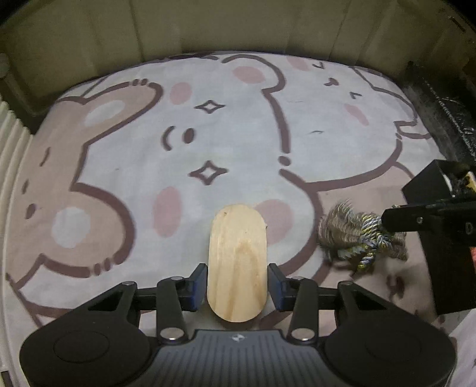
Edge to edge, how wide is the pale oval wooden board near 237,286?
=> 3.9 cm
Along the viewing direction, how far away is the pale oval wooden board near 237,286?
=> 14.0 cm
